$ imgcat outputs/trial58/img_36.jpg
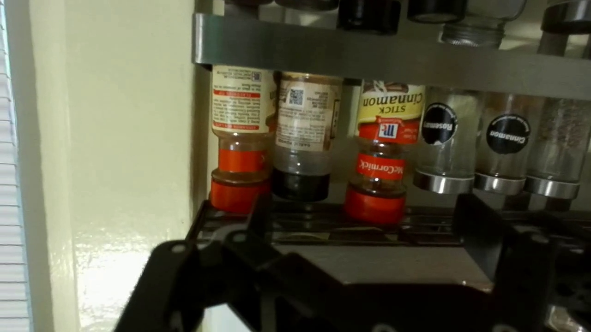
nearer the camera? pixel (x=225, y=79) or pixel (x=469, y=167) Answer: pixel (x=225, y=79)
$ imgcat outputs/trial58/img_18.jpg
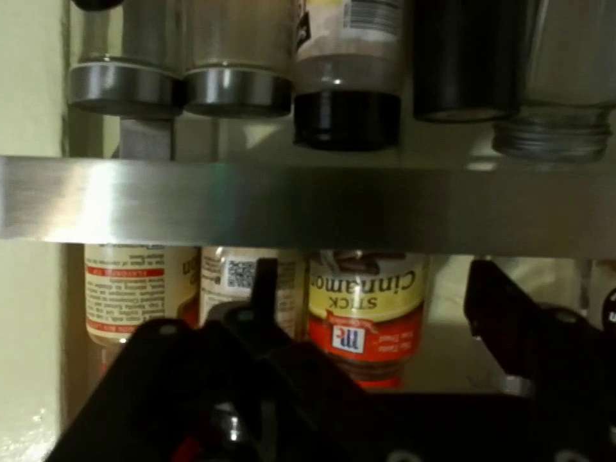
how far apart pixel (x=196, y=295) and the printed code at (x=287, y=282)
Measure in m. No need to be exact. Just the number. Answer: 0.04
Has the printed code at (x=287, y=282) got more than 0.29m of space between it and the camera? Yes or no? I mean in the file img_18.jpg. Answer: No.
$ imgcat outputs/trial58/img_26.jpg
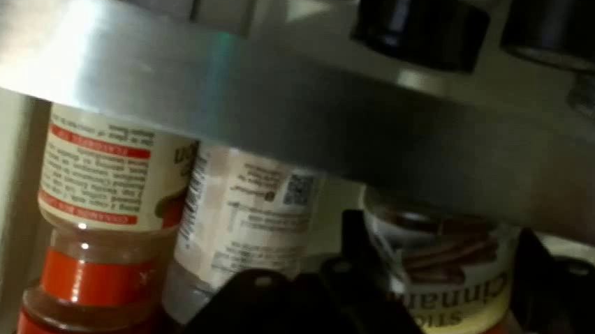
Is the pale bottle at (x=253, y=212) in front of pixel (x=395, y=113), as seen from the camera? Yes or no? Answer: No.
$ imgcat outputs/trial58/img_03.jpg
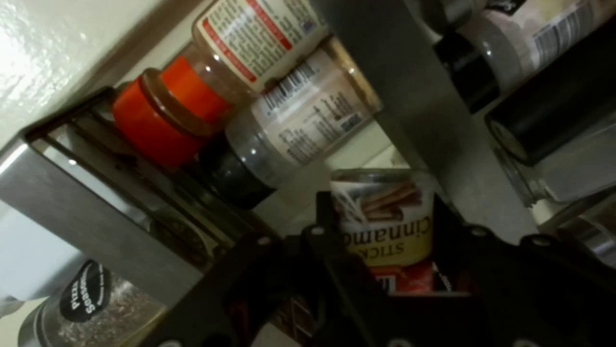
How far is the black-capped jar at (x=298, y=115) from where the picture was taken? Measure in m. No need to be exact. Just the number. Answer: 0.16
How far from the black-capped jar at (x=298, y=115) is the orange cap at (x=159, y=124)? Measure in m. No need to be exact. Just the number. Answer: 0.06
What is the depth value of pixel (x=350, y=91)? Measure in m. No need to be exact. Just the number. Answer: 0.16
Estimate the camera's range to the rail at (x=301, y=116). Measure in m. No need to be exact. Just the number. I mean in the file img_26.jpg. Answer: 0.11
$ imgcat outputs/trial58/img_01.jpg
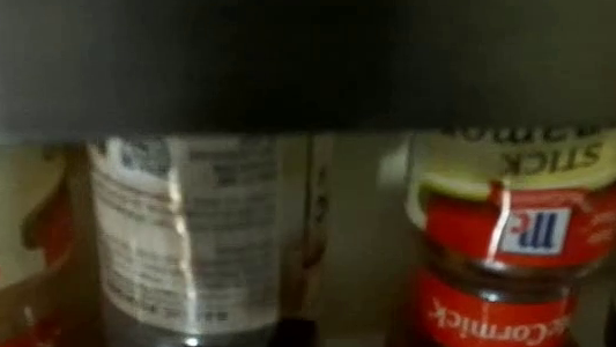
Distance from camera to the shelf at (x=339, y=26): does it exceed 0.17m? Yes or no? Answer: No.
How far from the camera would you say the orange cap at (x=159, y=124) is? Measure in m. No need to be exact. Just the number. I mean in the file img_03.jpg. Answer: 0.16
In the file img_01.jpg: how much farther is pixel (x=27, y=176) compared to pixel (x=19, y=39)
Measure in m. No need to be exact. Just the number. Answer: 0.05
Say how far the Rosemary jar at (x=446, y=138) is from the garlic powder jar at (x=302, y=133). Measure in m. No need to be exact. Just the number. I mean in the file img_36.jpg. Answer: 0.11
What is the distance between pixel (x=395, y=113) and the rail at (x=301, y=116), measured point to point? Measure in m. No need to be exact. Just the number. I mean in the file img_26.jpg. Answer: 0.02
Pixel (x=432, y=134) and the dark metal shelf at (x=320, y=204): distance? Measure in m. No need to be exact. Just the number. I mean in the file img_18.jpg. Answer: 0.09
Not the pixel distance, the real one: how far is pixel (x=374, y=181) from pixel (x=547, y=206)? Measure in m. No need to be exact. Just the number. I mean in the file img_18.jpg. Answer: 0.05
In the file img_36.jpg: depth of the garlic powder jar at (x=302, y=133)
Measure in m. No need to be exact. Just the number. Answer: 0.23
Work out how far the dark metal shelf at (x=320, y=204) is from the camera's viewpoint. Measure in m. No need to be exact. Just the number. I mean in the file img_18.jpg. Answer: 0.13
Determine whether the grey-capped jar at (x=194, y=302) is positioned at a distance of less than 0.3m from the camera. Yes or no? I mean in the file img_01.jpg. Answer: Yes.
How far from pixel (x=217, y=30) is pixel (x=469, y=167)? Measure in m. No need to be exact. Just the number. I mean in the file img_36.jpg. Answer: 0.20
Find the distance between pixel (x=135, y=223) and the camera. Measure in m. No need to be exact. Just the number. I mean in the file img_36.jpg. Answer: 0.26
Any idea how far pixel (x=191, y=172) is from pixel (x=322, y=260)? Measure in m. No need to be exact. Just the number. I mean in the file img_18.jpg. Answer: 0.06
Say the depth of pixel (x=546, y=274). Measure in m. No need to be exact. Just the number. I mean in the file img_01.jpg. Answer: 0.14
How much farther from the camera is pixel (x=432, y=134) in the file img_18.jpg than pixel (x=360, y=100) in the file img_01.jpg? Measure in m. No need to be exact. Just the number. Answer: 0.11
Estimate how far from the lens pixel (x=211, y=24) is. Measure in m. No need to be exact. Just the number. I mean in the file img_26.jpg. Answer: 0.19
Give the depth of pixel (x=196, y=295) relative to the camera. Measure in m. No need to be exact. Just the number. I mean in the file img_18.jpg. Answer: 0.19
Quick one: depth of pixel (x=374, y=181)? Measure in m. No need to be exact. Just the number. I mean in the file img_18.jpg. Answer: 0.13
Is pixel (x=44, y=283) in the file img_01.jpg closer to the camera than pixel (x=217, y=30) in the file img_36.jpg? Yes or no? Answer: Yes.
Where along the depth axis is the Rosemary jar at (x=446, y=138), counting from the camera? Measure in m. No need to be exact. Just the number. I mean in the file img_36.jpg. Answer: 0.24
